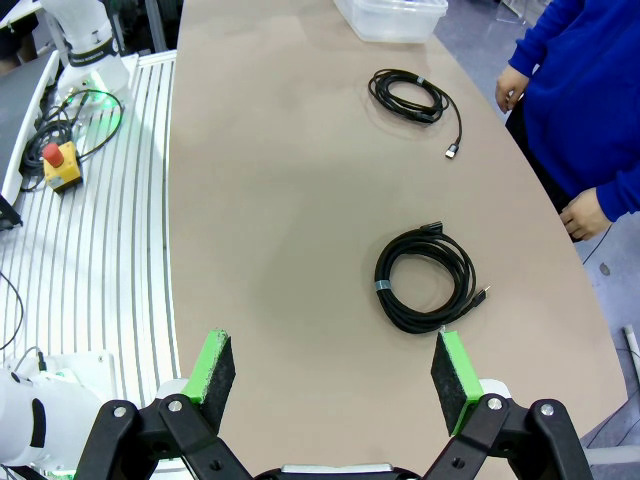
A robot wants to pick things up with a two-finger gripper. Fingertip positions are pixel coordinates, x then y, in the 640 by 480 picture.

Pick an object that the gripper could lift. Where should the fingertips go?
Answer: [[398, 225], [424, 270]]

